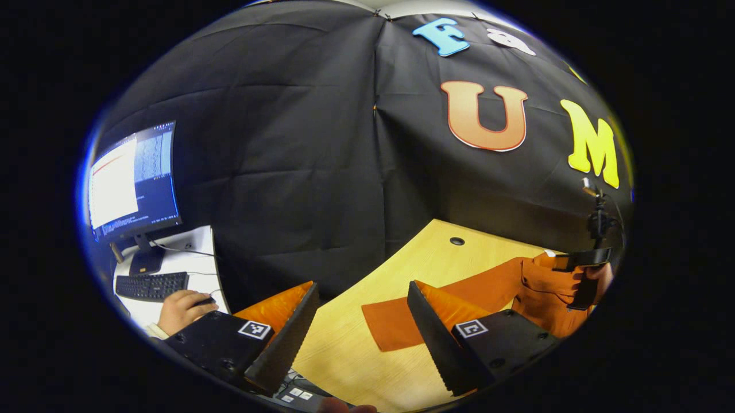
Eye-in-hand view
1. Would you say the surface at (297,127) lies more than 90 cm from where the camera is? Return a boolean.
False
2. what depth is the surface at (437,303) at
10.5 cm
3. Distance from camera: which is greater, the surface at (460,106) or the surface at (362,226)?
The surface at (362,226)
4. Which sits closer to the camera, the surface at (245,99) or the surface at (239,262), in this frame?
The surface at (245,99)
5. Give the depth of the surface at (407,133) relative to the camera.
61.8 cm
